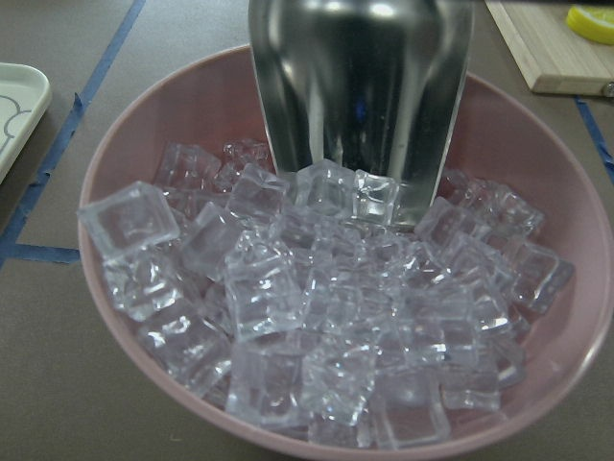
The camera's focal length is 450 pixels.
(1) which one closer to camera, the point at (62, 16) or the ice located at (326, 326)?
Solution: the ice located at (326, 326)
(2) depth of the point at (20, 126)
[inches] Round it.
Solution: 12in
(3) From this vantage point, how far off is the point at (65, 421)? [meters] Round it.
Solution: 0.21m
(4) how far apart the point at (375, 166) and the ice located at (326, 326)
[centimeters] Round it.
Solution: 9cm
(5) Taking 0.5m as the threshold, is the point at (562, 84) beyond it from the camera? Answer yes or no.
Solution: no
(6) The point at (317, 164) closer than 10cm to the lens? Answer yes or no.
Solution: no
